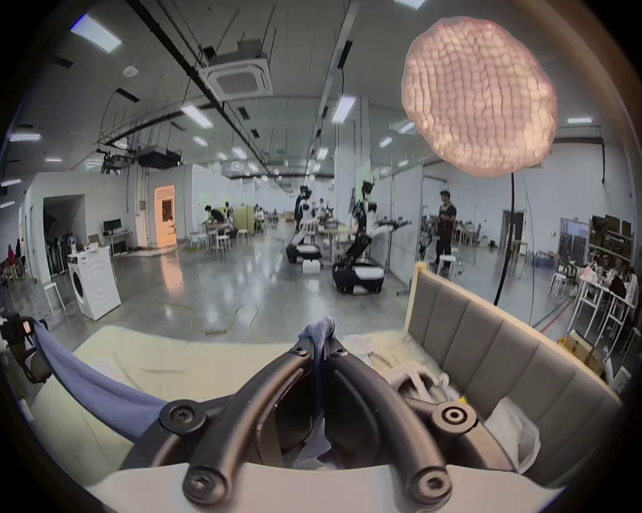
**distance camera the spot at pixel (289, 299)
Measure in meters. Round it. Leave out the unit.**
2.4

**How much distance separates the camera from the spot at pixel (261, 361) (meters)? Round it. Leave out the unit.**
0.7

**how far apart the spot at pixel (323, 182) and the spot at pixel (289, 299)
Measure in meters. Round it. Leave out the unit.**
6.4

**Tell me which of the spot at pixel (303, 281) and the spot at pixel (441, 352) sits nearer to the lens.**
spot at pixel (441, 352)

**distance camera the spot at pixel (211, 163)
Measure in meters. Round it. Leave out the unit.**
6.7

